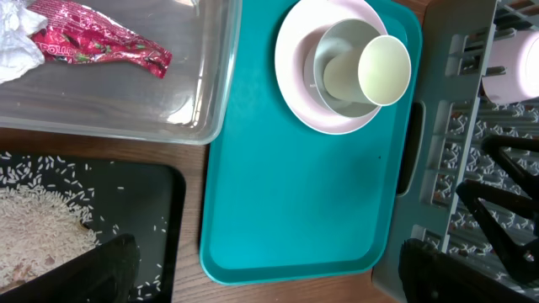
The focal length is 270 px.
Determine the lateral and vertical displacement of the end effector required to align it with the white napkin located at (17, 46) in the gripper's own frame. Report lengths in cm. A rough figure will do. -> left by 21cm / up by 5cm
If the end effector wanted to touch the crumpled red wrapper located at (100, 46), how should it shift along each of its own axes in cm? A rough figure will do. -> left by 16cm / up by 5cm / forward by 20cm
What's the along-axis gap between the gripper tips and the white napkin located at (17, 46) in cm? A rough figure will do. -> 17cm
